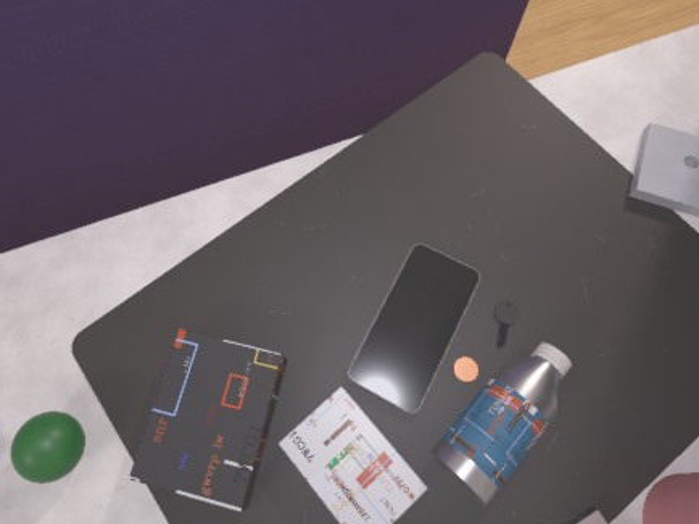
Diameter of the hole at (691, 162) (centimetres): 1.5
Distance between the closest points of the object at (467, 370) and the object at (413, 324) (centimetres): 1.0
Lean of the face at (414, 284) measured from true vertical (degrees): 90
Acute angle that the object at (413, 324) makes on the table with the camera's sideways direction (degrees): 62
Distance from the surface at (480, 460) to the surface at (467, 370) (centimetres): 9.2
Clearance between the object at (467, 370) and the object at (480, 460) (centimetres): 1.6
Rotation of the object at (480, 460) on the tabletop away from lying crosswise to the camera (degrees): 47
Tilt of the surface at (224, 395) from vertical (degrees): 90
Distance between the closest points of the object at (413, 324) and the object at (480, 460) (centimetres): 3.0
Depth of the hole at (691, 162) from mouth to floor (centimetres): 0.8
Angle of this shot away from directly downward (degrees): 18
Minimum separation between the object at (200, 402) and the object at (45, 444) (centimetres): 5.1
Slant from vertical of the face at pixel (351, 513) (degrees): 90
